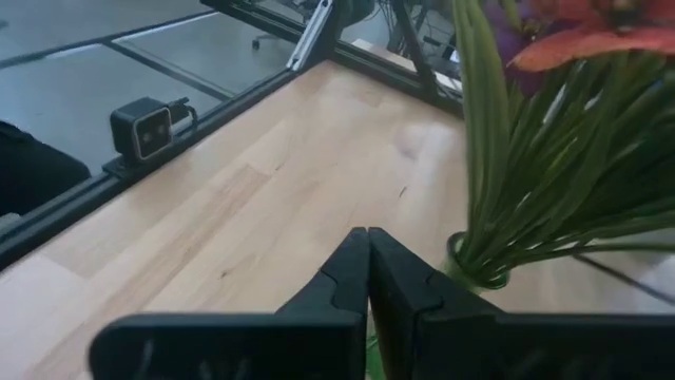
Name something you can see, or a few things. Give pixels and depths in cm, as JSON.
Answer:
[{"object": "green vase", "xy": [476, 271], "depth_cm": 16.7}]

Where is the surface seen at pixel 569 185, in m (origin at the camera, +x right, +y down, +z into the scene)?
(0.079, -0.001, 0.114)

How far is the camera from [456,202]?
0.423 m

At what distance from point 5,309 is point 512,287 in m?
0.409

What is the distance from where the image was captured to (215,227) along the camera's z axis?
29.9 cm

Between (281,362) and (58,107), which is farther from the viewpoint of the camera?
(58,107)

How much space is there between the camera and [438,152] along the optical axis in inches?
19.68

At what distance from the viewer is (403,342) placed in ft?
0.229

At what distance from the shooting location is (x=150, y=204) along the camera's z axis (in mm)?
300

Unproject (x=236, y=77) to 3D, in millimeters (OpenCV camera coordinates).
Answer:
(-631, -695, 2116)

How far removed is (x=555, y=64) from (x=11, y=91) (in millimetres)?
2135

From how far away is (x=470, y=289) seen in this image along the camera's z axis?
169mm

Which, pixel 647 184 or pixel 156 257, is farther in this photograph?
pixel 156 257

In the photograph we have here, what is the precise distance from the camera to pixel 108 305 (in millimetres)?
229

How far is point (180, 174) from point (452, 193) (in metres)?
0.320

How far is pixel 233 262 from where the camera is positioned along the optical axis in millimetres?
280

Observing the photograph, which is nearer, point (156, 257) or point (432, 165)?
point (156, 257)

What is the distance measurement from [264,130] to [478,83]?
1.129 feet
